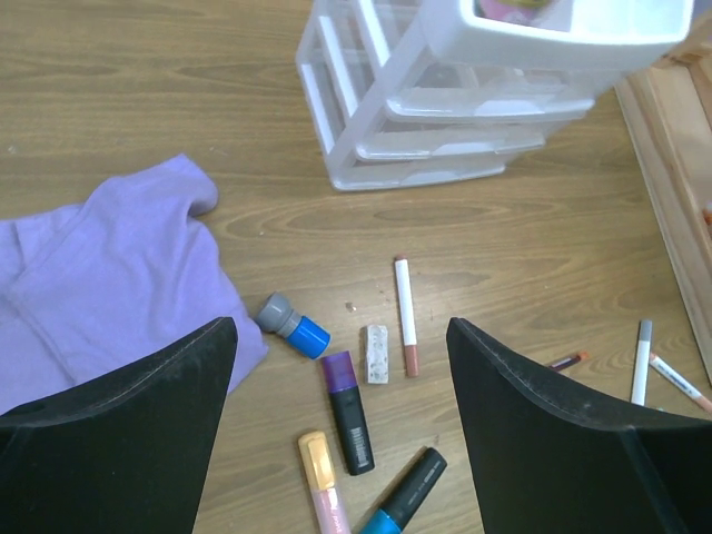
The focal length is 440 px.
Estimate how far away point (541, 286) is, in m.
0.523
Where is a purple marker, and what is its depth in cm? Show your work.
Pixel: (342, 384)
Edges: (335, 353), (362, 473)
Span in the image = sqrt((362 - 335)**2 + (473 - 353)**2) = 123 px
Physical span ~ 10.4 cm
Depth = focal length * physical span / span in the image = 440 * 10.4 / 123 = 37.2 cm
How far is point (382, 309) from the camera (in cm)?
43.6
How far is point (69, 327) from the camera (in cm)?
30.7
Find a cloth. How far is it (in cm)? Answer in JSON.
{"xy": [109, 277], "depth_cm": 32.5}
